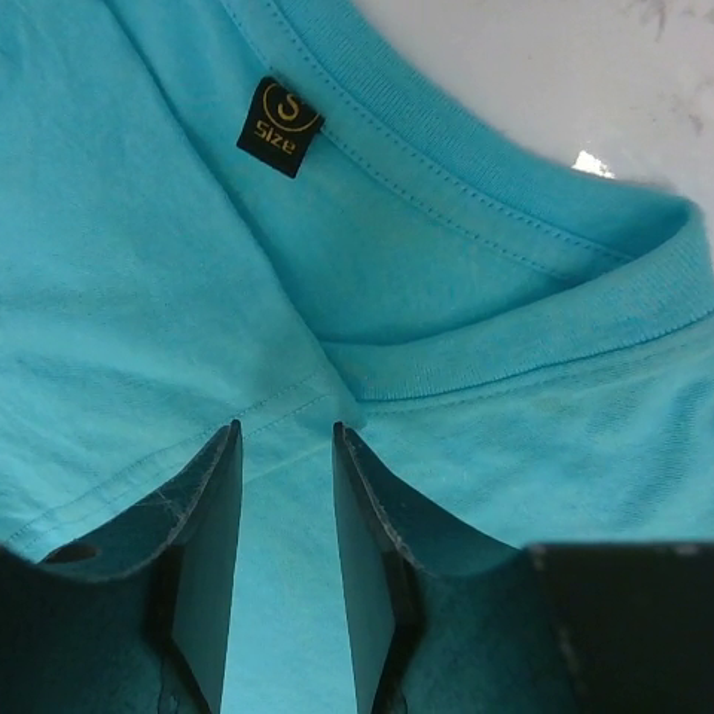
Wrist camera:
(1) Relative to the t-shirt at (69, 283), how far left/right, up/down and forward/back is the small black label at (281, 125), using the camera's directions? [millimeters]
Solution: right 63 millimeters, then up 30 millimeters, then back 41 millimeters
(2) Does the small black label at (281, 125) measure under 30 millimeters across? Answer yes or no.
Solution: yes
